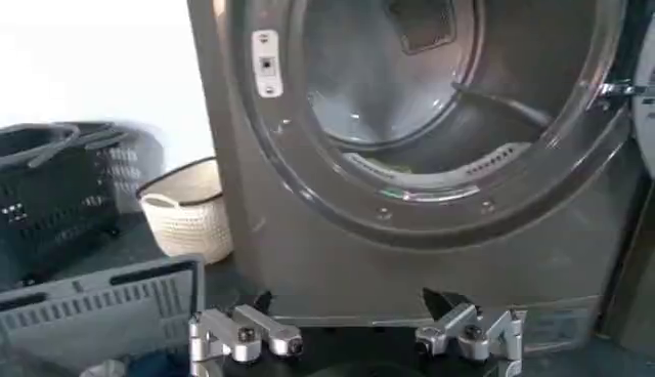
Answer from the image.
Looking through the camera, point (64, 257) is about 0.611 meters away.
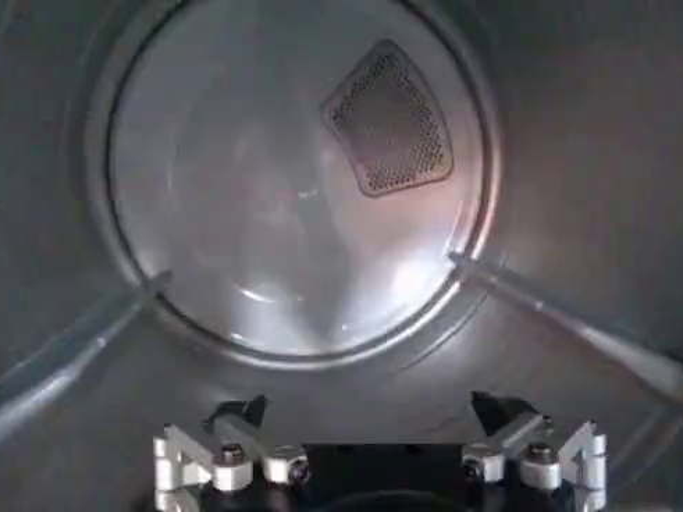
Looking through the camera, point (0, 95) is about 0.486 meters away.
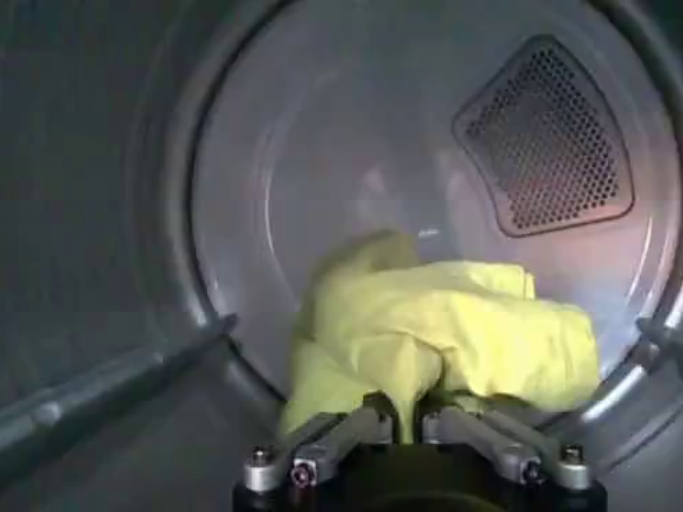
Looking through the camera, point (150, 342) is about 0.510 meters away.
